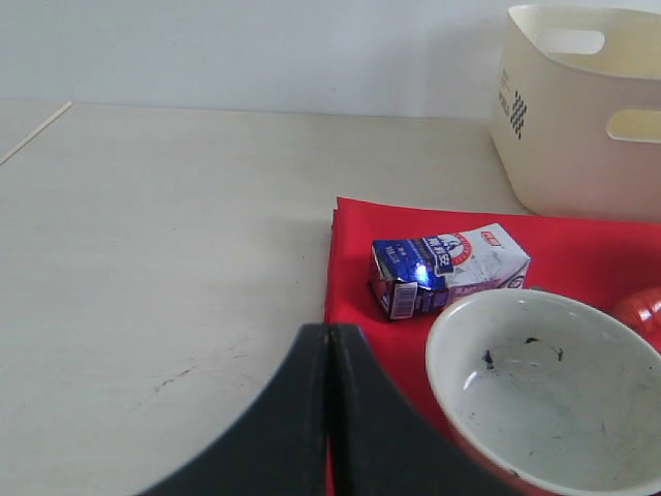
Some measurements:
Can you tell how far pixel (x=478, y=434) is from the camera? Its depth is about 285 mm.
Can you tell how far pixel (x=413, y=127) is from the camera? Its depth is about 639 mm.
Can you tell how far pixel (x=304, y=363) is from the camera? Its depth is about 95 mm.
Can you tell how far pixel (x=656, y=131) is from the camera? Its depth is about 554 mm.
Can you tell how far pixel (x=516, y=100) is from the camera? Its depth is about 490 mm.
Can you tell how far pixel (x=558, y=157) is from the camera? Its depth is about 439 mm.
